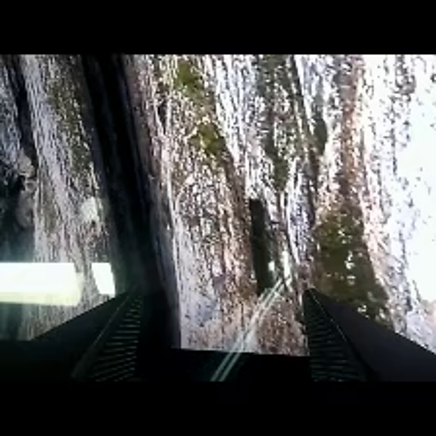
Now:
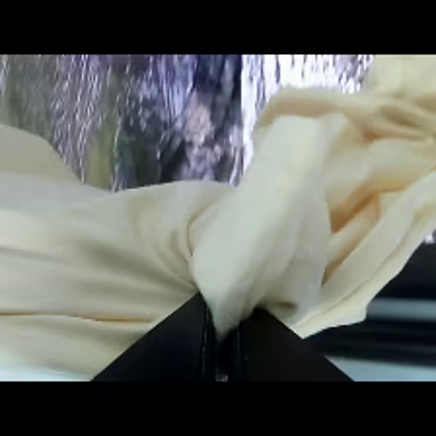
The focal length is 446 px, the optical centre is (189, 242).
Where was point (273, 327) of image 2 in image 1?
on the gripper
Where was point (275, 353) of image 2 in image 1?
on the gripper
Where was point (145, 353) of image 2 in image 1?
on the gripper
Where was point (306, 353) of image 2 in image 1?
on the gripper
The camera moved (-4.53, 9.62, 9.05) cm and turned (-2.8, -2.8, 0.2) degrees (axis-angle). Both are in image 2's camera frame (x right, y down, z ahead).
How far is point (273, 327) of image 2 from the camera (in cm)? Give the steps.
In image 1: it moves with the camera, so can't triangulate
Estimated depth ≈ 13.4 cm
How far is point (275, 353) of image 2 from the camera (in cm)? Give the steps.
In image 1: it moves with the camera, so can't triangulate
Estimated depth ≈ 11.8 cm
